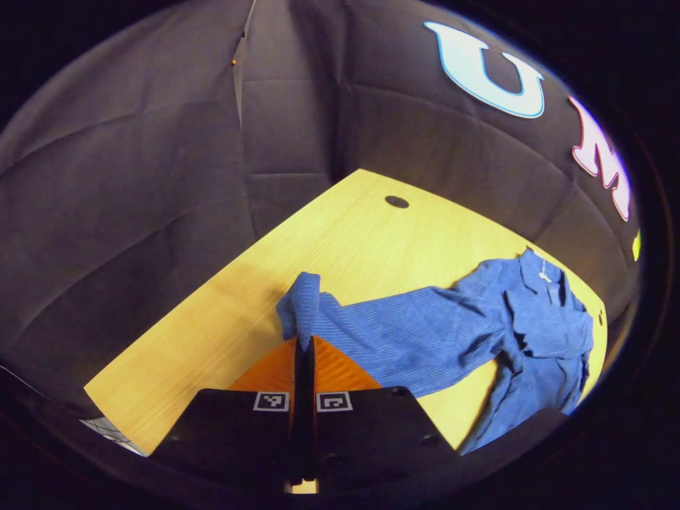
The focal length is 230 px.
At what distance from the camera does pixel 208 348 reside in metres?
0.18

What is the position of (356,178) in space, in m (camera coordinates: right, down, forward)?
(0.049, -0.226, 0.559)

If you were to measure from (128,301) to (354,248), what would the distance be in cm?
62.6

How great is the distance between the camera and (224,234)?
65.0 centimetres

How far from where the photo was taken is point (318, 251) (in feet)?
1.06

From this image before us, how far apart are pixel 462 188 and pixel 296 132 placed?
47.0 cm

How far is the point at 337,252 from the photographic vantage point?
0.33m

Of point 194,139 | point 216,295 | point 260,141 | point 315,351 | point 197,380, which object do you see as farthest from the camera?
point 260,141

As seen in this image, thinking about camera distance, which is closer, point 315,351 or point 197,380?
point 315,351

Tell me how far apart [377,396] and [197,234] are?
66.4cm

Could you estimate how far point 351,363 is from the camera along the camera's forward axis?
107mm

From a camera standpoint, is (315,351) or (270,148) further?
(270,148)

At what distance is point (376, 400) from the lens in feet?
0.23

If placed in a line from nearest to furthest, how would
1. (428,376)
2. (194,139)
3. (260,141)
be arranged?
(428,376), (194,139), (260,141)

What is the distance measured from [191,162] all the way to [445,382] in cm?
69.3

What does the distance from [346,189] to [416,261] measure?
0.853 feet

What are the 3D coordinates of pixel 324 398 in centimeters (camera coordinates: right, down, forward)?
(-0.3, 6.3, 7.1)

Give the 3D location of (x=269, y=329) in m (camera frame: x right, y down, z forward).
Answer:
(-0.072, 0.088, 0.216)

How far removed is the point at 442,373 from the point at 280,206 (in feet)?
2.31

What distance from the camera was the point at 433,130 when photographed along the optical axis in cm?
42.1

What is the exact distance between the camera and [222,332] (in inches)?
7.85

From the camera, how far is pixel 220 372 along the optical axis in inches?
6.48

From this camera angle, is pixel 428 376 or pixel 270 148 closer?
pixel 428 376
